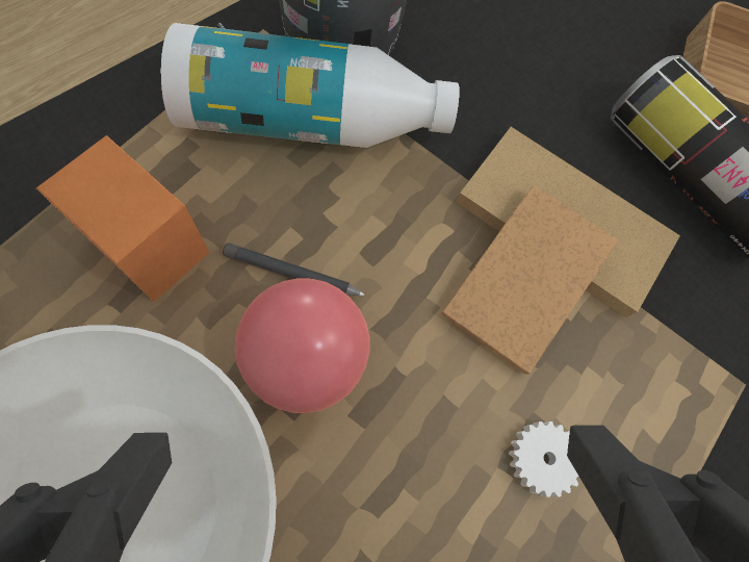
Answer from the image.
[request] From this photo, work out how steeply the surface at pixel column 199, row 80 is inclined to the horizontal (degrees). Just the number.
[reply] 40
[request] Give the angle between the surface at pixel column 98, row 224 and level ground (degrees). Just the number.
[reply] 0
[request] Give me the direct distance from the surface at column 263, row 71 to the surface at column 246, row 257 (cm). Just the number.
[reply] 10
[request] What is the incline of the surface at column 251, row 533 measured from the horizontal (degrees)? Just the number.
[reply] 52
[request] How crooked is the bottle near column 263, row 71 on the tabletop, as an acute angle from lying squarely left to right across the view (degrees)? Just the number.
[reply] 4
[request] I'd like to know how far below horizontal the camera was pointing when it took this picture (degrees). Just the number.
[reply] 70
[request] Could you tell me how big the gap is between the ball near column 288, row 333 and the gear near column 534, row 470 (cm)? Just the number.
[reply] 9
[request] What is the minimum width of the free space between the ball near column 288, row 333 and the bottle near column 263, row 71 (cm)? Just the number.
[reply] 9
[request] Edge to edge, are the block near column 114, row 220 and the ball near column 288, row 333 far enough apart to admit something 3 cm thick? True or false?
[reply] true
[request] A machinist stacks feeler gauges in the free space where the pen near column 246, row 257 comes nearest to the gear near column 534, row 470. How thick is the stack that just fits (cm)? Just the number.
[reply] 11
